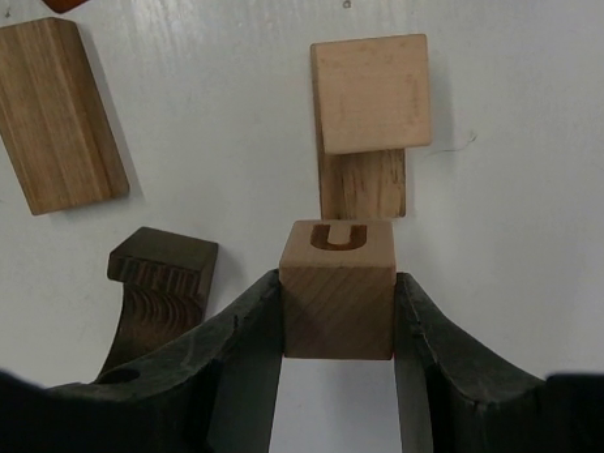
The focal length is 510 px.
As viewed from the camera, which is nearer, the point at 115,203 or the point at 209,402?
the point at 209,402

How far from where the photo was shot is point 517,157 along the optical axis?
0.182 m

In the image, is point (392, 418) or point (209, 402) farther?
point (392, 418)

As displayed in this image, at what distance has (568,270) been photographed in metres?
0.194

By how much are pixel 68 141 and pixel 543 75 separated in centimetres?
16.3

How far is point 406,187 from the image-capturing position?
18.8 cm

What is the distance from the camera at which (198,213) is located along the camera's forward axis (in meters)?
0.195

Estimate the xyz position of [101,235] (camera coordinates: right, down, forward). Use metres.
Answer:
(-0.074, 0.003, 0.200)

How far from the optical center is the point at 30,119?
173 mm

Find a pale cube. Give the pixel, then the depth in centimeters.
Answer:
(369, 94), 13.5 centimeters

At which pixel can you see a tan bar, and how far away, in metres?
(43, 114), 0.173 metres

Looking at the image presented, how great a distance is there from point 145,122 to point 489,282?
5.60 inches

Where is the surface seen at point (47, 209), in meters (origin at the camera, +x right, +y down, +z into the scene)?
(-0.085, -0.006, 0.182)

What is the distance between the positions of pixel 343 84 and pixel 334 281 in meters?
0.052

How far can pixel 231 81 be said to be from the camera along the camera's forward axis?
0.591 feet

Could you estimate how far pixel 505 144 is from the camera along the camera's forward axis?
7.11 inches

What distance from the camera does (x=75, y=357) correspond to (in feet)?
0.708

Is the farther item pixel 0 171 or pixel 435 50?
pixel 0 171

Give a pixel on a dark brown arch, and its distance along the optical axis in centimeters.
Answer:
(158, 281), 17.2 centimeters

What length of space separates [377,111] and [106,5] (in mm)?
102
